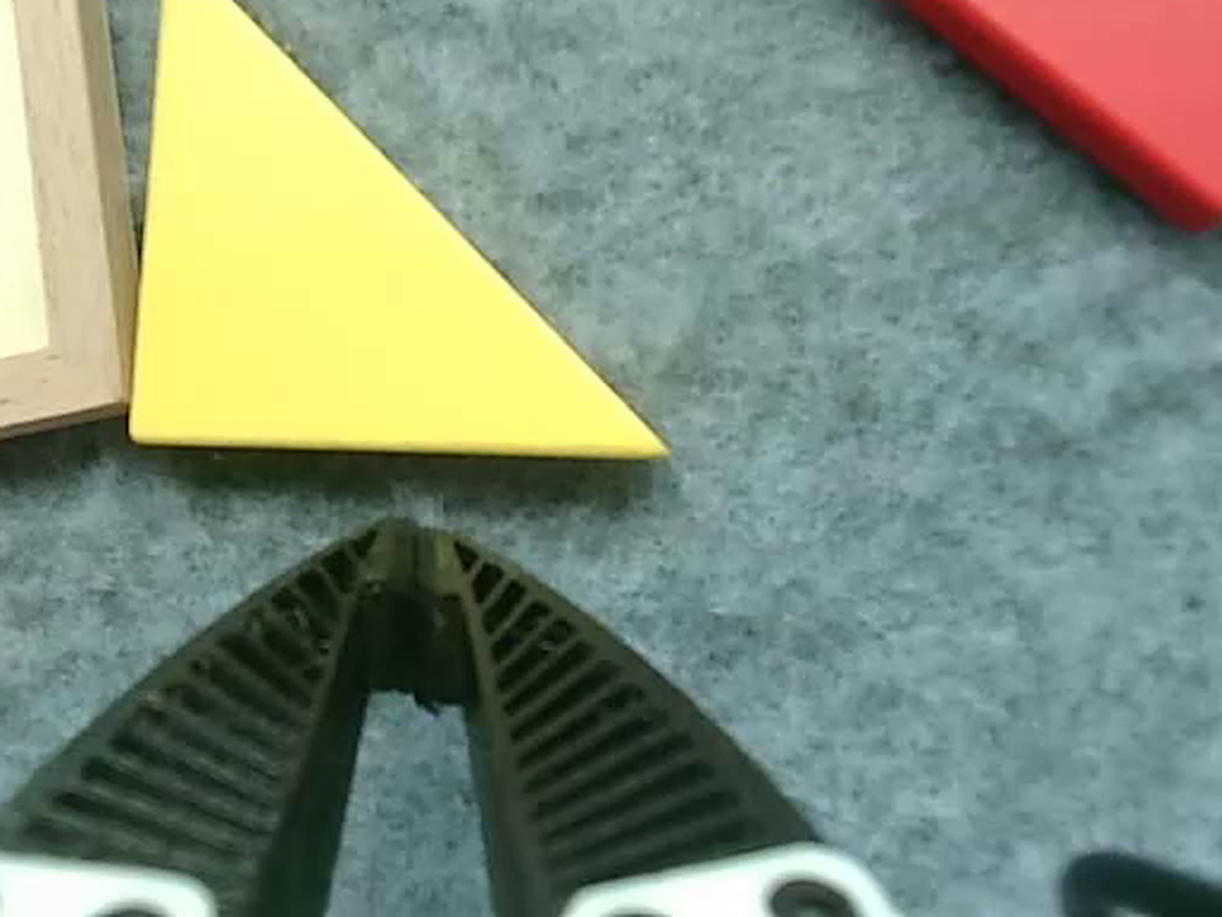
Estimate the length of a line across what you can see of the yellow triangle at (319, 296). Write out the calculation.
Real span ≈ 4.4 cm
Edges: (170, 442), (422, 196)
Span in the image = √((422 − 170)² + (442 − 196)²) = 352 px
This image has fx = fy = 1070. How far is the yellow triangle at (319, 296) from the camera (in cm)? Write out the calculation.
Depth = focal length × real span ÷ span in the image = 1070 × 4.4 ÷ 352 = 13.4 cm
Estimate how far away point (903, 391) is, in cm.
13.1
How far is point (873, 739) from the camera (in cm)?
12.6
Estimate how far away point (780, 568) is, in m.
0.130
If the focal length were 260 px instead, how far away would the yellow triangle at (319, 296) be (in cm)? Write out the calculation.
Depth = focal length × real span ÷ span in the image = 260 × 4.4 ÷ 352 = 3.2 cm
